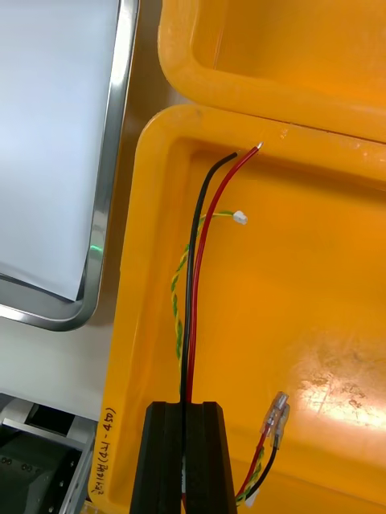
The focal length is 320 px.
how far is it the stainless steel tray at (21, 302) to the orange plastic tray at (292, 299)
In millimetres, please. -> 211 millimetres
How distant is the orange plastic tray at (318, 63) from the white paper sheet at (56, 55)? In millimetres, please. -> 166 millimetres
